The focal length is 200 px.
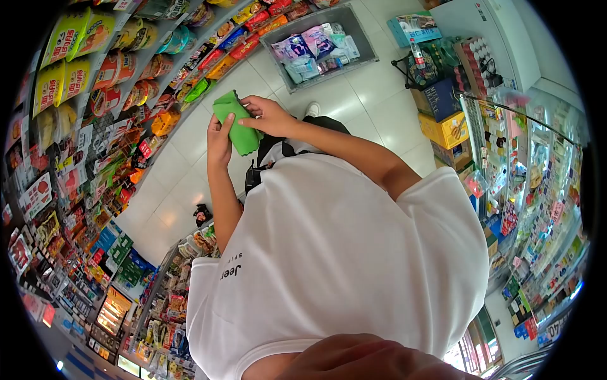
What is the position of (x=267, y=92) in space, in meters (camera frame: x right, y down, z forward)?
(-0.234, -0.744, 1.304)

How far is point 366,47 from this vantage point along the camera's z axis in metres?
0.87

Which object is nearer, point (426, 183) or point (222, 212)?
point (426, 183)

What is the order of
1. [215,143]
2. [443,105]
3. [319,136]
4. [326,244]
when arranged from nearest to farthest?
1. [326,244]
2. [319,136]
3. [215,143]
4. [443,105]

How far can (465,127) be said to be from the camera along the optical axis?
3.047 ft

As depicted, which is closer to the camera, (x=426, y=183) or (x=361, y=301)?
(x=361, y=301)

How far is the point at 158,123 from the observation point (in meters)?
1.08

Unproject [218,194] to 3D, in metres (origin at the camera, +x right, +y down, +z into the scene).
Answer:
(-0.189, 0.006, 0.434)

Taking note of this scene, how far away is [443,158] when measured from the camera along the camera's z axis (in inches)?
49.74

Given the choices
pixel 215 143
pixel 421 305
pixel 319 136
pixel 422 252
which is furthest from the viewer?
pixel 215 143

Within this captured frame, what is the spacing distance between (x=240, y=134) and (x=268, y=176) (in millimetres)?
134

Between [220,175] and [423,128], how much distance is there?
157.6cm

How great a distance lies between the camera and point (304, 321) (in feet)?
0.51

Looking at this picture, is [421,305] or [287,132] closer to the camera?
[421,305]

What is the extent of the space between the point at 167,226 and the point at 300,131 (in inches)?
92.44

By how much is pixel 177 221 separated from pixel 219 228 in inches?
77.70

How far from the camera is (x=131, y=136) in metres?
1.00

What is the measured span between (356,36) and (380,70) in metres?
0.34

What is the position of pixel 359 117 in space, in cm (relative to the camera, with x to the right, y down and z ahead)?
(46.3, -56.9, 134.8)

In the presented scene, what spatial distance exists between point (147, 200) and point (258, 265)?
2.29 m

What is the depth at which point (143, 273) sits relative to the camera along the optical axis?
84.02 inches

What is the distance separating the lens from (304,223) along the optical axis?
0.24 metres

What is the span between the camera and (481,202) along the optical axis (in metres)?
1.32
